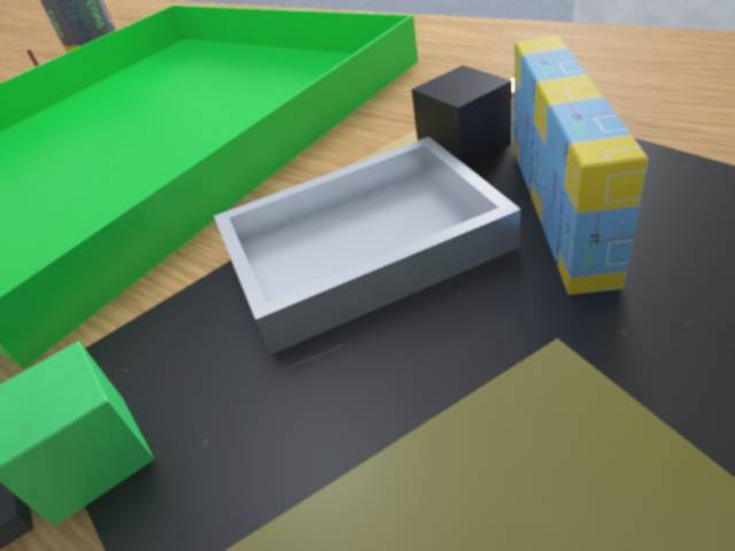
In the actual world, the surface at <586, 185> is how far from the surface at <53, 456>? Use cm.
18.8 cm

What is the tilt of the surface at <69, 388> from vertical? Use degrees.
90 deg

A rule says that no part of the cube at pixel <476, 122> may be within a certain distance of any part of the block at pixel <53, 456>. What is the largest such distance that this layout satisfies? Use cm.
19.5 cm

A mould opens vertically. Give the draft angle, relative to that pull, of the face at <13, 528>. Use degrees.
0 deg

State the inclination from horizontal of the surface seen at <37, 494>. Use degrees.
90 deg

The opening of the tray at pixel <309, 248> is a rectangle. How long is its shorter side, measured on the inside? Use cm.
6.8 cm

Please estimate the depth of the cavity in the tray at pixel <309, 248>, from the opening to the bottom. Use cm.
1.4 cm

